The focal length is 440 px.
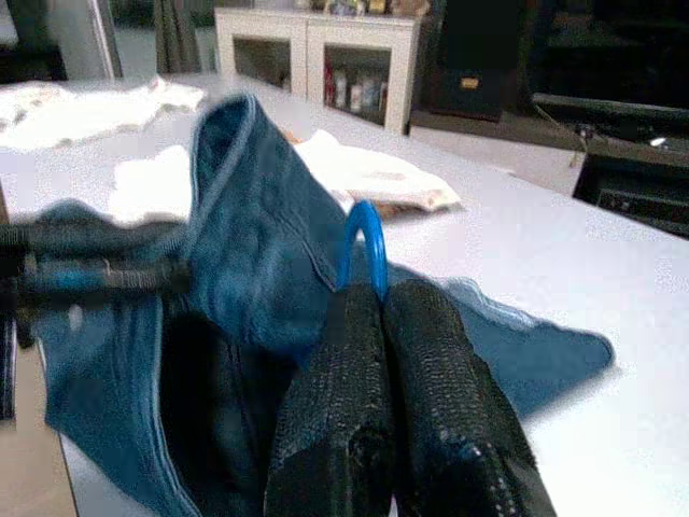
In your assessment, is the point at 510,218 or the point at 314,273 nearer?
the point at 314,273

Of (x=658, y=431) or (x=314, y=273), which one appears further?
(x=658, y=431)

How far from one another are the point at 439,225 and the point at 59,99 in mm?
946

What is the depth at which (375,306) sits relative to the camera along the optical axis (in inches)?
3.22

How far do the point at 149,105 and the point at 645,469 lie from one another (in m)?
1.08

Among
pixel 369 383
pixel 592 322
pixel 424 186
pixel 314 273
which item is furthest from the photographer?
pixel 424 186

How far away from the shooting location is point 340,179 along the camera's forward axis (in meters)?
0.54

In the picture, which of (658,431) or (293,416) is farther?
(658,431)

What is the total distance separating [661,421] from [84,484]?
0.39 meters

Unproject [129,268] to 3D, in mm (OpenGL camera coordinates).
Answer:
(-83, -6, -167)

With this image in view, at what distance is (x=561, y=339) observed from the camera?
1.221ft

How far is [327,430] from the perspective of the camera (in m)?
0.06

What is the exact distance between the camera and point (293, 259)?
0.18 metres

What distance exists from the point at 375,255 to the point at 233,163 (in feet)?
0.33

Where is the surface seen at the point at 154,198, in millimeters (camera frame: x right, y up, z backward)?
(-236, 69, -533)

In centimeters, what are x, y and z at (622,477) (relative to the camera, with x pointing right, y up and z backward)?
(18.0, -14.4, -27.9)

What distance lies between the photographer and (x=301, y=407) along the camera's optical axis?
0.200 feet

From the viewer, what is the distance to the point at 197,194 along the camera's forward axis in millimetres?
172

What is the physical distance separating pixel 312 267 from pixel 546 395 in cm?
24.4

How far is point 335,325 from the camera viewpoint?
2.87 inches

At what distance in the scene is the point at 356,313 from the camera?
0.08 m

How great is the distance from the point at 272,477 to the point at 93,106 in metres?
1.12

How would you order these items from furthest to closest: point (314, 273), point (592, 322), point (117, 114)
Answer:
point (117, 114) > point (592, 322) > point (314, 273)
